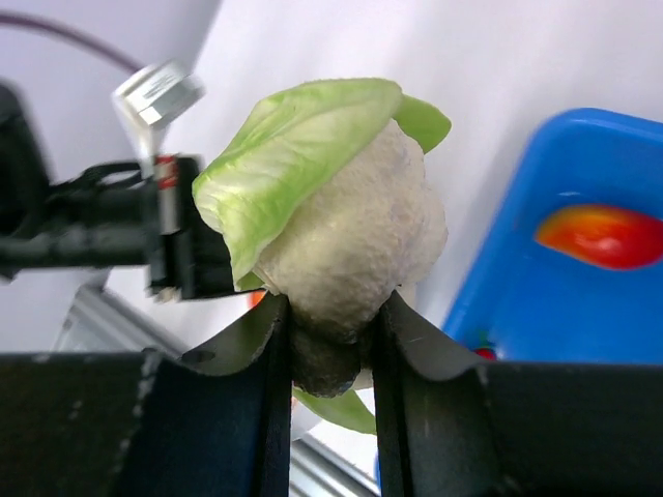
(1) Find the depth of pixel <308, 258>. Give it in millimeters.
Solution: 115 millimeters
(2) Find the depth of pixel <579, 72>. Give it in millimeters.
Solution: 465 millimeters
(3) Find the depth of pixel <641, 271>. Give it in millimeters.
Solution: 408 millimeters
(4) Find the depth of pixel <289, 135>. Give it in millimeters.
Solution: 114 millimeters
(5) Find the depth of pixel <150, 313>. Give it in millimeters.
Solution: 659 millimeters
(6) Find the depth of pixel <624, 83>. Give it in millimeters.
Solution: 444 millimeters
